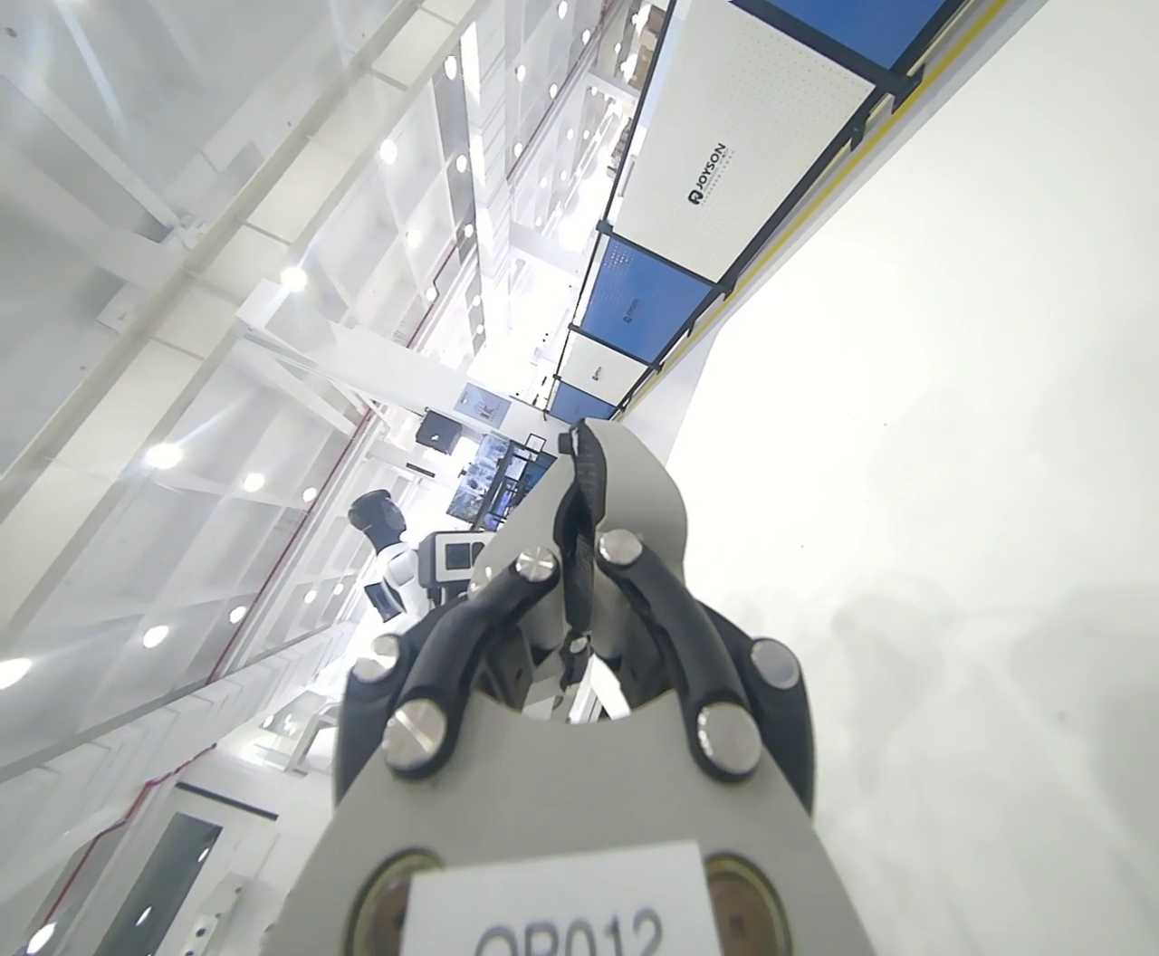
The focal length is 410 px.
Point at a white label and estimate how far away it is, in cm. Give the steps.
Pixel: (641, 901)
Edges: (408, 898), (709, 898)
Apparent size = 709 - 408 = 301 px
Physical size ~ 3.4 cm
Distance = focal length * physical size / apparent size = 410 * 3.4 / 301 = 4.6 cm
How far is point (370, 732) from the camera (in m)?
0.062
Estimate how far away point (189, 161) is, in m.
2.766
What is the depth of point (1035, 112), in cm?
24.2
